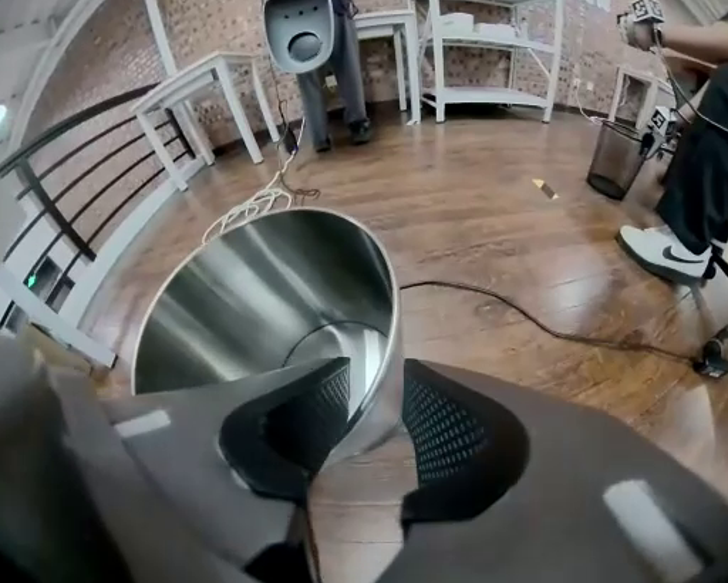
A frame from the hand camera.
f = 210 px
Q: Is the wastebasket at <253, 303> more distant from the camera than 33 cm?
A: nope
